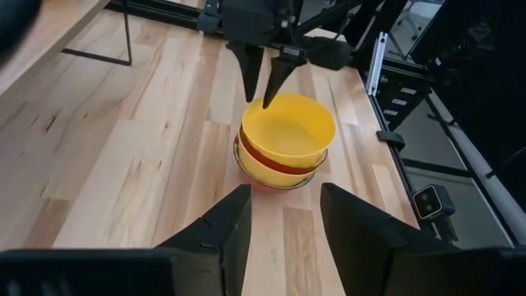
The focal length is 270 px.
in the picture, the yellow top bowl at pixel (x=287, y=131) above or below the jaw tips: above
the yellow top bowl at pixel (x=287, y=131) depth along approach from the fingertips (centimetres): 25.4
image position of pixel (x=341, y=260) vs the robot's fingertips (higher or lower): lower
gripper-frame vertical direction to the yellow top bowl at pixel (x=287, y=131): down
